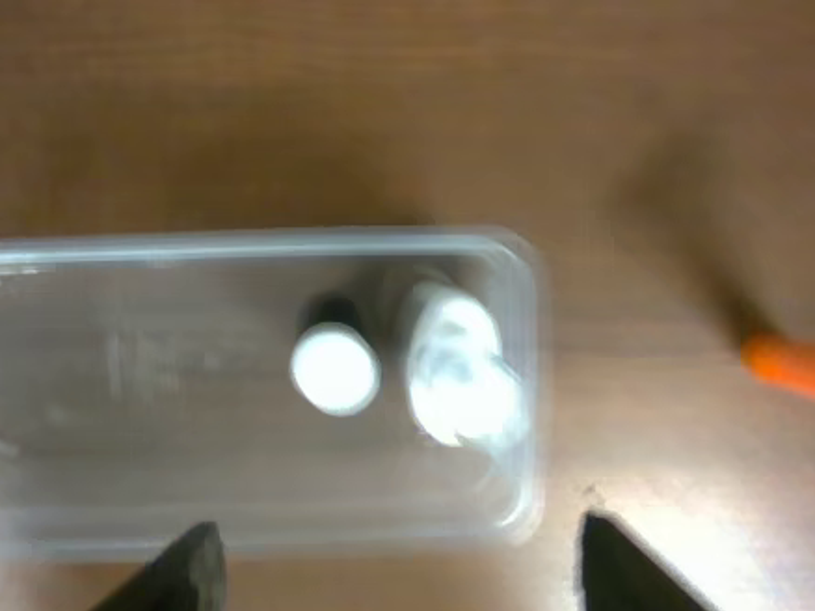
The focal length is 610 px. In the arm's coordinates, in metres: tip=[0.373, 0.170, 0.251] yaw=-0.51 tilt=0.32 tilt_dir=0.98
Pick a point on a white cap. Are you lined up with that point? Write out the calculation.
White cap: at (335, 364)
Where the gripper would land: (369, 382)
Error right in the image ~ -0.012 m
Error up in the image ~ 0.008 m
Image right, in the arm's axes = (cos(yaw), sin(yaw)) = (cos(-0.51), sin(-0.51)) = (0.873, -0.488)
Image up, in the arm's axes = (-sin(yaw), cos(yaw)) = (0.488, 0.873)
Move = error right * image right + error up * image up = -0.012 * (0.873, -0.488) + 0.008 * (0.488, 0.873) = (-0.007, 0.013) m
New position = tip + move = (0.373, 0.170) + (-0.007, 0.013) = (0.366, 0.183) m
Length of the move = sqrt((-0.007)**2 + 0.013**2) = 0.015 m
Lined up (within 0.02 m)? 0.015 < 0.02, so yes
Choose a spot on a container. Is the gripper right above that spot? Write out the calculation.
Container: at (51, 410)
Where the gripper would land: (369, 382)
Error right in the image ~ -0.185 m
Error up in the image ~ -0.039 m
Image right, in the arm's axes = (cos(yaw), sin(yaw)) = (cos(-0.51), sin(-0.51)) = (0.873, -0.488)
Image up, in the arm's axes = (-sin(yaw), cos(yaw)) = (0.488, 0.873)
Move = error right * image right + error up * image up = -0.185 * (0.873, -0.488) + (-0.039) * (0.488, 0.873) = (-0.181, 0.056) m
New position = tip + move = (0.373, 0.170) + (-0.181, 0.056) = (0.192, 0.226) m
Length of the move = sqrt((-0.181)**2 + 0.056**2) = 0.189 m
Lined up (within 0.02 m)? 0.189 >= 0.02, so no
